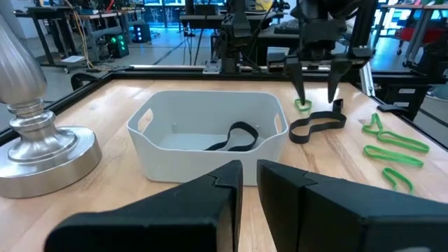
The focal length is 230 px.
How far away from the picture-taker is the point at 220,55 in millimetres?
742

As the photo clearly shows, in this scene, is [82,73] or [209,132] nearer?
[209,132]

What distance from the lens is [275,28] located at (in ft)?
3.683

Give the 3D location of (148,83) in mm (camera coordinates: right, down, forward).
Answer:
(-226, -131, 662)

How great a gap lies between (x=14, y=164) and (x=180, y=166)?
208 millimetres

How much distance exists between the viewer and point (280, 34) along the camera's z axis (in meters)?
1.086

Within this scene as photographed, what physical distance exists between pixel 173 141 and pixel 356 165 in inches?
11.35

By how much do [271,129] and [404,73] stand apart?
591 mm

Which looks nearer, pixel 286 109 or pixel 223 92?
pixel 223 92

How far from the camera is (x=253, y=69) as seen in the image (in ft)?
2.389

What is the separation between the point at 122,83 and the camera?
0.661 meters

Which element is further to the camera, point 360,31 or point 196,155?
point 360,31

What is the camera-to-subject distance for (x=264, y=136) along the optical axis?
37.5 cm

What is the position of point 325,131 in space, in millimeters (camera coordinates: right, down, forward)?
(186, 5, 419)

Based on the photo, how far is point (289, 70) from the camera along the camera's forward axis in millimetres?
419

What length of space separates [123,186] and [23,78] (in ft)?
0.556

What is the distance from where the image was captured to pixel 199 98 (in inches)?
14.72
